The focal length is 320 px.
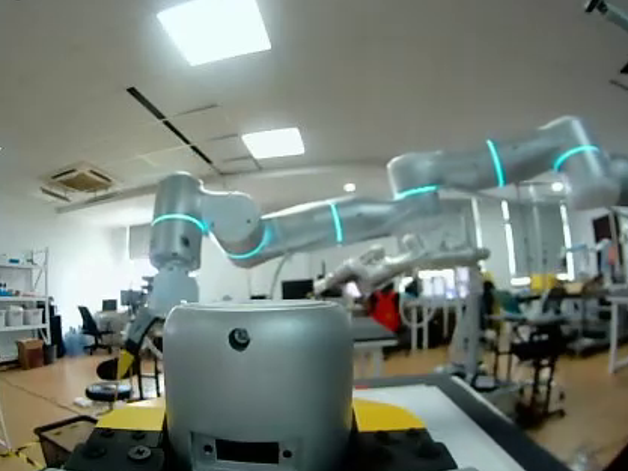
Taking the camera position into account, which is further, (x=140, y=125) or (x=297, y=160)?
(x=297, y=160)

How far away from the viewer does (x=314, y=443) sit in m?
0.067

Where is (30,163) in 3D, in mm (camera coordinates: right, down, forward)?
(-3257, -972, 2588)

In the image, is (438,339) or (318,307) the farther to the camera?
(438,339)

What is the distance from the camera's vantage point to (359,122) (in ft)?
10.315

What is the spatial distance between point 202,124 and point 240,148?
69.7 cm

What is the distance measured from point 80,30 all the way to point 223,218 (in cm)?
195.9

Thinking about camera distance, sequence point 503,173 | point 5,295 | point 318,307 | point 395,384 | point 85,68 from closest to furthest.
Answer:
point 318,307 → point 503,173 → point 395,384 → point 85,68 → point 5,295

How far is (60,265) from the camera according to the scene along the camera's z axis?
396.5 cm

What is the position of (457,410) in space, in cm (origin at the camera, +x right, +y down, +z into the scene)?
(28.3, 31.6, 49.4)

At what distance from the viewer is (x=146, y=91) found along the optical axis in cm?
215.3

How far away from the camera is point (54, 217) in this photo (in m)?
3.961

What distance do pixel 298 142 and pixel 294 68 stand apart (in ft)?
4.091

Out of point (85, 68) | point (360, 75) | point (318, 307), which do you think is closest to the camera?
point (318, 307)

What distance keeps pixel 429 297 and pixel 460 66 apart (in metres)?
3.199

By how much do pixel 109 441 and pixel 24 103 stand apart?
10.083 feet

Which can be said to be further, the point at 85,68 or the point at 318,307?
the point at 85,68

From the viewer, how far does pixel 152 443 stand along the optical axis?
0.202 feet

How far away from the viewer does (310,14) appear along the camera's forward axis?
5.517 feet

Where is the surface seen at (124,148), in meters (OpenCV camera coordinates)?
(-2.023, -1.010, 2.953)

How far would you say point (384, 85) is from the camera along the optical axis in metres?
2.500

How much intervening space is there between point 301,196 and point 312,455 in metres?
4.930

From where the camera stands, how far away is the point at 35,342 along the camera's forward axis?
2.827m
